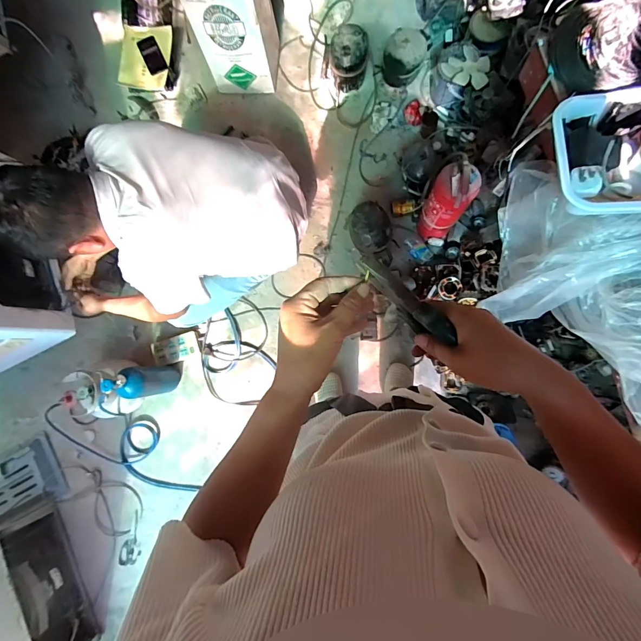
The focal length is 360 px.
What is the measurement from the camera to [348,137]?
1483mm

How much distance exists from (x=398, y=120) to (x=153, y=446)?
1.62m

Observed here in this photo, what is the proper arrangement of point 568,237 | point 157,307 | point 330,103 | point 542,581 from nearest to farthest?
point 542,581, point 568,237, point 157,307, point 330,103

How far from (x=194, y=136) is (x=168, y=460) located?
3.777 feet

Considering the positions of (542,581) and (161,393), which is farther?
(161,393)

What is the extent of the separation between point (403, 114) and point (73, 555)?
6.864 ft

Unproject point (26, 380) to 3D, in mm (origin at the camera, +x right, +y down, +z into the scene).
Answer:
(-1173, 239, 1433)

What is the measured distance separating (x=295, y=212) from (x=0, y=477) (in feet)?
4.87

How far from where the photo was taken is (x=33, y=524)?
133.3cm

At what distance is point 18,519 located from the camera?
51.47 inches

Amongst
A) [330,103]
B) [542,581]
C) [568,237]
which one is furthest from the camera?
[330,103]

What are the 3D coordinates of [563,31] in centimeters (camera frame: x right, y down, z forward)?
(49.3, -58.5, 72.8)

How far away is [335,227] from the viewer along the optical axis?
1446 millimetres

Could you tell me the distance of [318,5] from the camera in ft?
4.69

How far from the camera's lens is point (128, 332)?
1.46 meters

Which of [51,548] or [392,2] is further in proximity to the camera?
[392,2]

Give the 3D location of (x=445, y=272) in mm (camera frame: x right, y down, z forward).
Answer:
(465, -178, 1333)

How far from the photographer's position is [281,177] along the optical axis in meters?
1.05

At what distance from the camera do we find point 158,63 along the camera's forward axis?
1.48 metres

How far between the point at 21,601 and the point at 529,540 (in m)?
1.54

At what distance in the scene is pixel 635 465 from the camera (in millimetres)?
307

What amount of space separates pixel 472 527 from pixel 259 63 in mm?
1605

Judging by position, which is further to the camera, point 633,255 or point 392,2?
point 392,2
